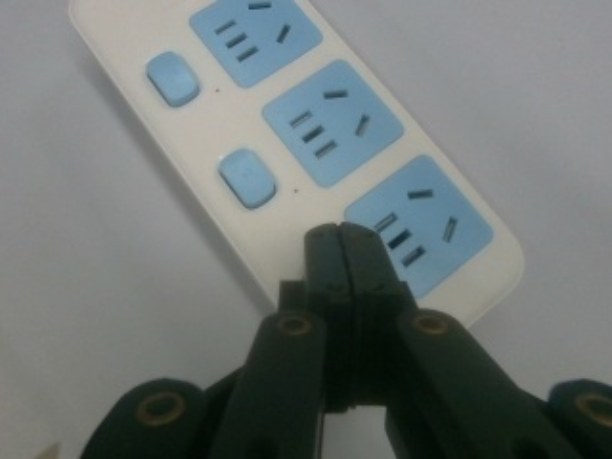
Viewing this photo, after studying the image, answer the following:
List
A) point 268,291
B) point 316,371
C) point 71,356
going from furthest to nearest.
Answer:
point 71,356, point 268,291, point 316,371

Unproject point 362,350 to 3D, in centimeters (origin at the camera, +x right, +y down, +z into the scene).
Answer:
(1.1, 2.3, 8.0)

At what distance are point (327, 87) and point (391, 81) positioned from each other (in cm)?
4.7

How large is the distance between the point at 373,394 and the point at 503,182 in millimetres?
115

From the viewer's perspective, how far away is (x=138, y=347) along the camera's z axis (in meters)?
0.143

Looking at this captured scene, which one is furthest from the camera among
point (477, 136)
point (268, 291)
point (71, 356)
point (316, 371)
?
point (477, 136)

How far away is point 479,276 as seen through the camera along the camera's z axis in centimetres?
12.3

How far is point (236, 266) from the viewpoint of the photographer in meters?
0.150

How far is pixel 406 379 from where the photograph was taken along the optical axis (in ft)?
0.221

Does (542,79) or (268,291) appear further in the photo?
(542,79)

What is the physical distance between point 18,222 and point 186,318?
0.237 feet

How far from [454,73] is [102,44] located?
13.4cm

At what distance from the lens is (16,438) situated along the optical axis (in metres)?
0.134

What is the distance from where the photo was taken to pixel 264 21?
0.459ft

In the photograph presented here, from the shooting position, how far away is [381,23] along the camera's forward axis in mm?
176

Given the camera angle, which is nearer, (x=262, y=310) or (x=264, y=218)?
(x=264, y=218)

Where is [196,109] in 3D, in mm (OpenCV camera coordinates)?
(-35, -38, 132)

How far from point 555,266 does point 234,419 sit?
14.6cm

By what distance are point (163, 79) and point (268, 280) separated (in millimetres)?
73

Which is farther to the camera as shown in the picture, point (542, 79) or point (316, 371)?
point (542, 79)

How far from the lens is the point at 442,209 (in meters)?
0.127

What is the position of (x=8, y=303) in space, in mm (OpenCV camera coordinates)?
(-104, 26, 144)

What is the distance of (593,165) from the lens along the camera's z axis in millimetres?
165
